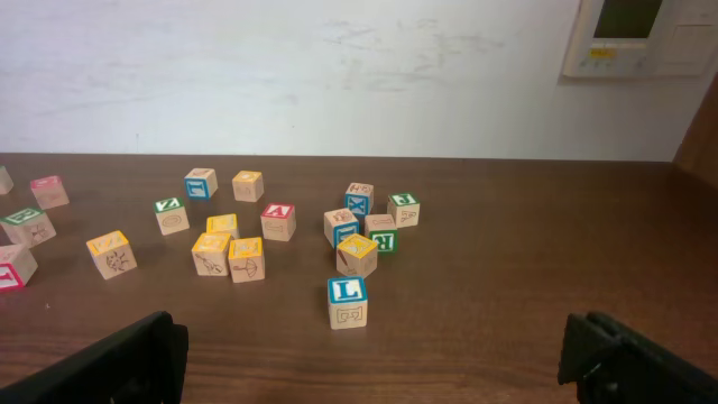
The physical width of the block at 344,287 comes out to three centimetres.
The camera sees the block at 344,287 at a depth of thirty-one centimetres.
